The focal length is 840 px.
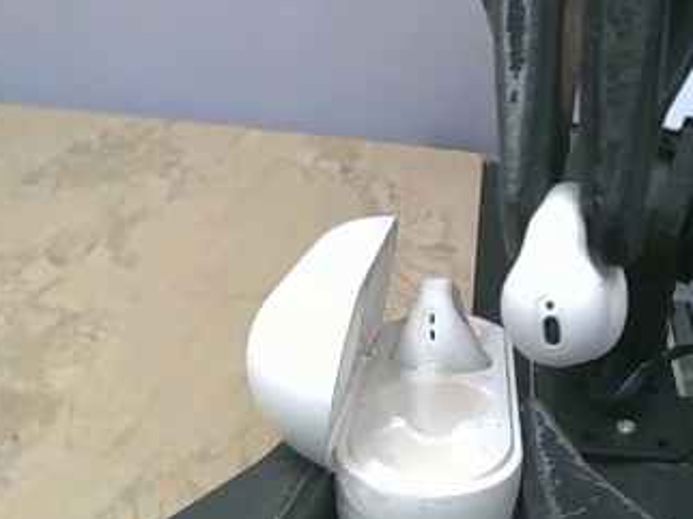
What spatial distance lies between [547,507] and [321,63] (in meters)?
0.68

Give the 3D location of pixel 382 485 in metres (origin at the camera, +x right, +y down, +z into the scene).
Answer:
(0.004, 0.027, 0.100)

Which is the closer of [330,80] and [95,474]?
[95,474]

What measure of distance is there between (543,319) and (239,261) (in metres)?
0.49

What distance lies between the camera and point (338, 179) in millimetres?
665

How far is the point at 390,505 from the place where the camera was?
0.10 meters

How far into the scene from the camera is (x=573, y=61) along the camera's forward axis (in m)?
0.10

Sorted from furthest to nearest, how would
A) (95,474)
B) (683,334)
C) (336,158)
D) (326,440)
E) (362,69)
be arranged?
(362,69) → (336,158) → (683,334) → (95,474) → (326,440)

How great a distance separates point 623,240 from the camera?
3.88 inches

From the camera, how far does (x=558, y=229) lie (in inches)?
3.81

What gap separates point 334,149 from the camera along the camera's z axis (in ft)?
2.31

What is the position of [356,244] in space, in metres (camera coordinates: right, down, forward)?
(0.002, -0.002, 0.120)

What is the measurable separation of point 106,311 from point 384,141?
32.7 cm

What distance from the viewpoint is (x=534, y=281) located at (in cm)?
9.5

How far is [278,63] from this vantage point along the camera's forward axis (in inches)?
29.42

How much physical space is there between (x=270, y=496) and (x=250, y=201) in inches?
21.61

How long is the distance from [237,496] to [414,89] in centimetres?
66.6

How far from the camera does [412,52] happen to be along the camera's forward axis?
0.72 m

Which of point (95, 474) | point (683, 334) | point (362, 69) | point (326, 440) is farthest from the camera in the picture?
point (362, 69)

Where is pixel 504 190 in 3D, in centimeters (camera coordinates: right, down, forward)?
(1.9, -0.8, 10.2)

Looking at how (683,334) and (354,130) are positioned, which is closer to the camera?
(683,334)

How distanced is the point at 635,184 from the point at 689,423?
1.273 feet

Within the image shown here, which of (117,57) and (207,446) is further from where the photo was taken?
(117,57)
